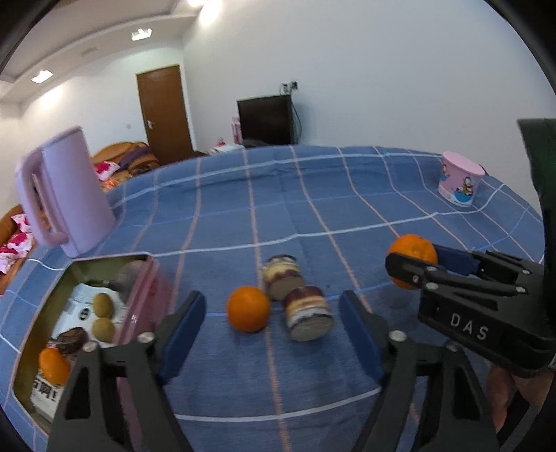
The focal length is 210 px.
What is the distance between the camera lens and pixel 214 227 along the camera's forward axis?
0.287 meters

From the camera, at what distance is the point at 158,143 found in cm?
340.2

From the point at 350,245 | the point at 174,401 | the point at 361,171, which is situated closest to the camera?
the point at 174,401

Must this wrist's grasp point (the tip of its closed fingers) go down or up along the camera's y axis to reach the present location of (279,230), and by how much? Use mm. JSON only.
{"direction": "up", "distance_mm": 44}

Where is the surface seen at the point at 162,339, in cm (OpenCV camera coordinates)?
(-4.2, 3.9, 6.7)

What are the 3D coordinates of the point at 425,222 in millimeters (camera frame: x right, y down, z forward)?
(226, -23, 253)

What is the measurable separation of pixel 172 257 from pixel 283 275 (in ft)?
0.488

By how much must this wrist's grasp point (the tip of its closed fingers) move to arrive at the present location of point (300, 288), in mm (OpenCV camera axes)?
(22, 3, 25)

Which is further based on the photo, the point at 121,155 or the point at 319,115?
the point at 121,155

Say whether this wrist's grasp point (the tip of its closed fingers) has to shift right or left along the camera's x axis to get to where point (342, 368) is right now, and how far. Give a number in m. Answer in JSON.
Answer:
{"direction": "right", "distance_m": 0.050}

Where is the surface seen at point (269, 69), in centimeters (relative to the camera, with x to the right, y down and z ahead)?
(-2.4, -149.3, 145.6)

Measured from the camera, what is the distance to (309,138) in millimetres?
1516

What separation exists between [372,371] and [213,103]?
3.307 m

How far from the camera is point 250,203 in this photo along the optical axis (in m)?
0.329

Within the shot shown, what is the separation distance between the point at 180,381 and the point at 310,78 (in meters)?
1.699

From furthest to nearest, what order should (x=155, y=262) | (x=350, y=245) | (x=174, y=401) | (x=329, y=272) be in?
(x=350, y=245), (x=329, y=272), (x=155, y=262), (x=174, y=401)

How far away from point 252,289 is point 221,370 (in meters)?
0.068

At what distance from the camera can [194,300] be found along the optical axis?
95mm

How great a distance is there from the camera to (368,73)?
0.857 metres

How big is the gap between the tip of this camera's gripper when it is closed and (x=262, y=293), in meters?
0.033

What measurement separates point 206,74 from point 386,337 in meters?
3.500

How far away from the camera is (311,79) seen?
1.205 metres

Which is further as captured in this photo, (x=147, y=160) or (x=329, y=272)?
(x=147, y=160)

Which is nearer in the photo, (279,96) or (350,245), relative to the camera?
(350,245)

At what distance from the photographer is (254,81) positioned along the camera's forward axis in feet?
5.527

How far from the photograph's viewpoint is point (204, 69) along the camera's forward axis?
233.4 centimetres

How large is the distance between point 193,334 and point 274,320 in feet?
0.297
